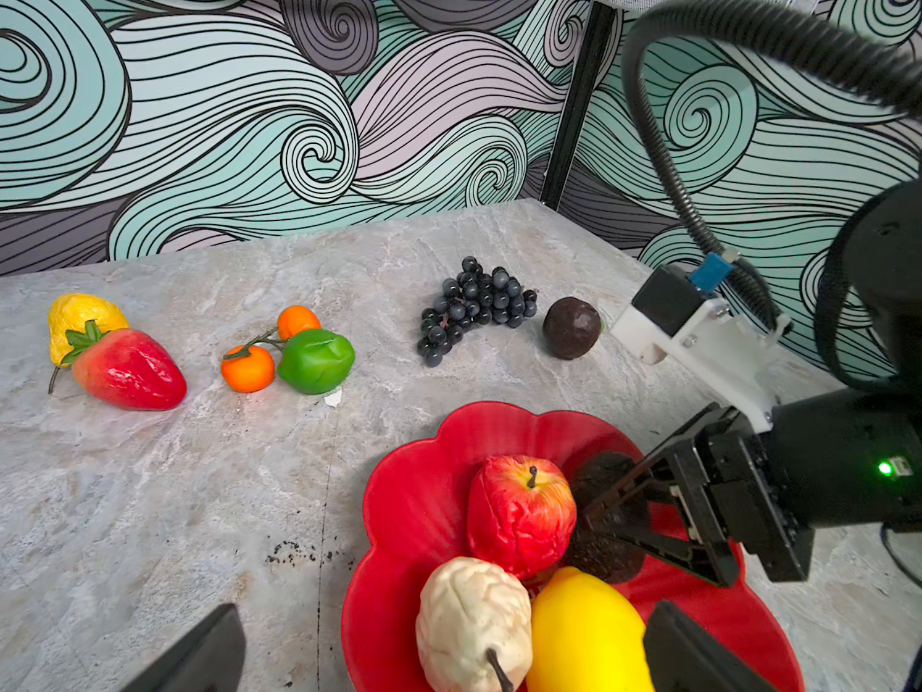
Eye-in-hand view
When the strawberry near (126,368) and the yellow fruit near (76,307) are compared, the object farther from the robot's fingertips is the yellow fruit.
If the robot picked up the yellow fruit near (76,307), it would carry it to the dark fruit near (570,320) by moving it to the right in the frame.
